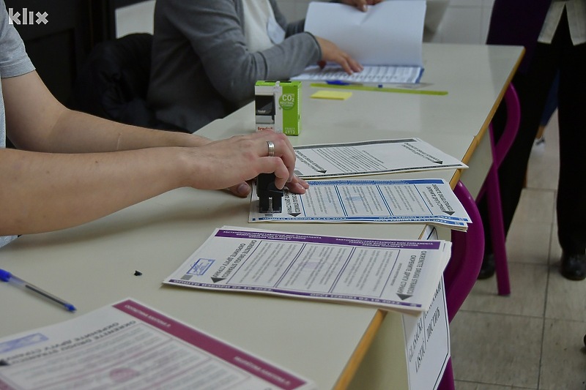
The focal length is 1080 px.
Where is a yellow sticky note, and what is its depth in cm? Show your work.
Location: (332, 95)
Endpoints: (311, 95), (351, 95)
Size in pixels = 351 − 311 = 40 px
Physical size ≈ 7.4 cm
Distance from the camera = focal length × physical size / size in pixels = 1080 × 7.4 / 40 = 199.8 cm
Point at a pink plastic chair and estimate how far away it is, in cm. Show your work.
Location: (496, 189)
Endpoints: (499, 293), (509, 84)
Size in pixels = √((509 − 499)² + (293 − 84)²) = 209 px
Physical size ≈ 44.3 cm
Distance from the camera = focal length × physical size / size in pixels = 1080 × 44.3 / 209 = 228.9 cm
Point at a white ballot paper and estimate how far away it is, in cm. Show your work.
Location: (318, 268)
Endpoints: (173, 272), (441, 274)
Size in pixels = √((441 − 173)² + (274 − 272)²) = 268 px
Physical size ≈ 30.3 cm
Distance from the camera = focal length × physical size / size in pixels = 1080 × 30.3 / 268 = 122.1 cm
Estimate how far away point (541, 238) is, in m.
2.667
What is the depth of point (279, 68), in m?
2.077
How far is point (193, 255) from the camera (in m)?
1.261
